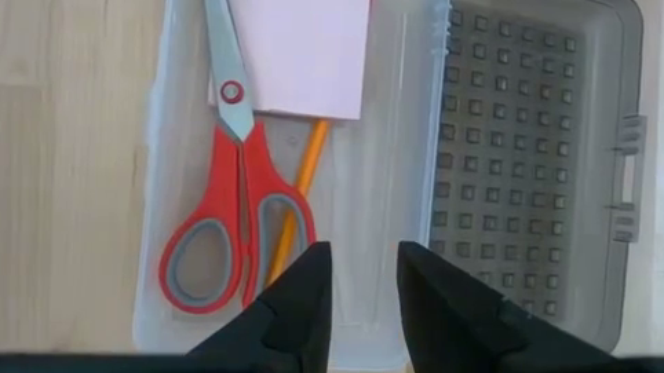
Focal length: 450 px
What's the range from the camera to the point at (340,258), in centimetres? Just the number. 24.4
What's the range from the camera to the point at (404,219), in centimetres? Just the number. 25.1
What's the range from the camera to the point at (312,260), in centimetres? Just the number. 9.3
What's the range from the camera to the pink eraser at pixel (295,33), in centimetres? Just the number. 22.5
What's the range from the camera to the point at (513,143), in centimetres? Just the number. 27.9
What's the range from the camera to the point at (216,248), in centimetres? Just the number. 22.4
